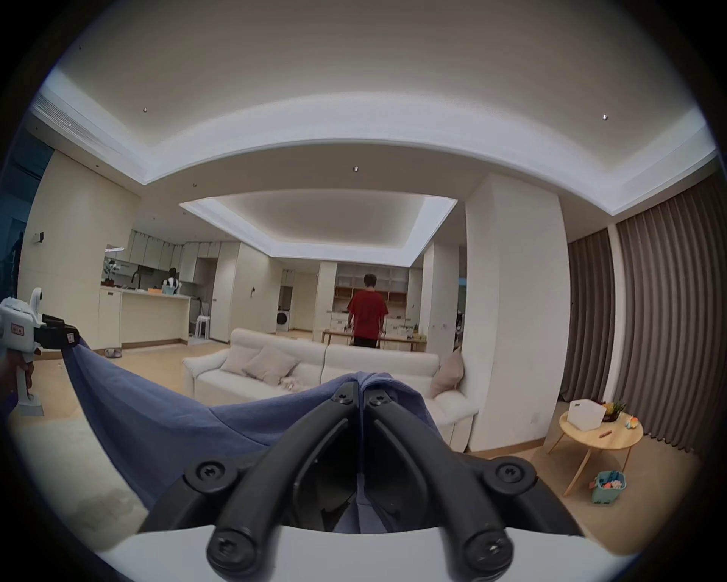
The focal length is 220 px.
Of point [497, 204] and point [347, 251], the camera is closer to point [497, 204].
The estimated depth of point [283, 365] from the camera is 1.89 meters.
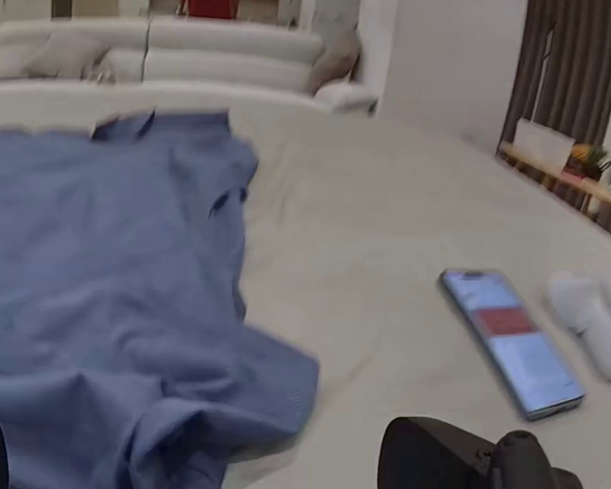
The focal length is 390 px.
Of point [356, 302] and point [204, 23], the camera is closer to point [356, 302].
The estimated depth of point [239, 442] from the camera is 0.16 meters.
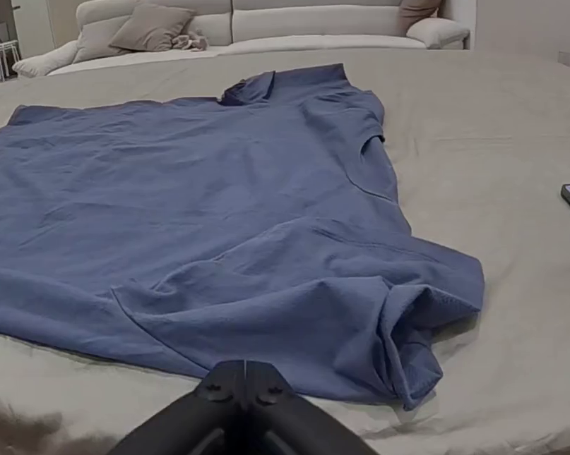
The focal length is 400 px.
Of point [388, 132] and point [318, 161], the camera is closer to point [318, 161].
The estimated depth of point [548, 303] from the camera is 0.24 meters.
